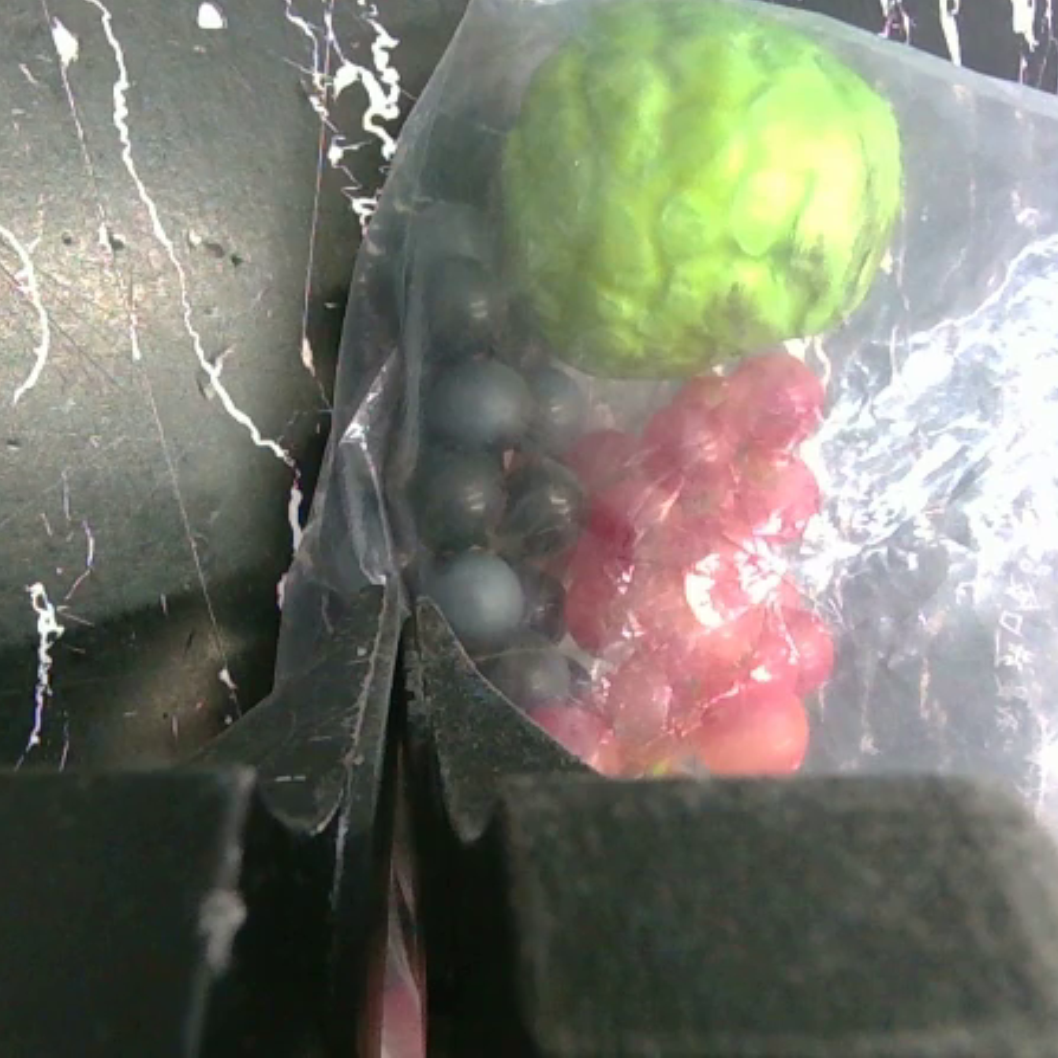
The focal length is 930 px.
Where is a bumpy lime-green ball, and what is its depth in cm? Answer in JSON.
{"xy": [701, 171], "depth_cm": 14.5}
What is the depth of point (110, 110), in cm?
15.3
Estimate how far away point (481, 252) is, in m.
0.165
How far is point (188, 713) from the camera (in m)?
0.170
